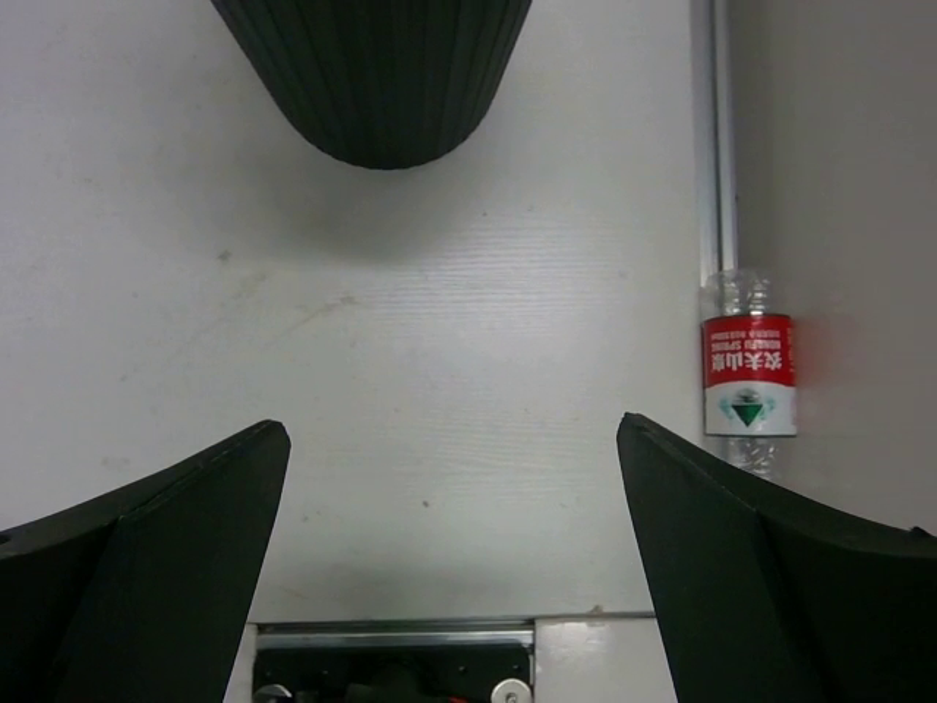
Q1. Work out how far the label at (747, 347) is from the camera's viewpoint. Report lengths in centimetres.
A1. Maybe 42.1 cm.

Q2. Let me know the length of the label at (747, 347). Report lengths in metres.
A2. Around 0.088 m, longest side.

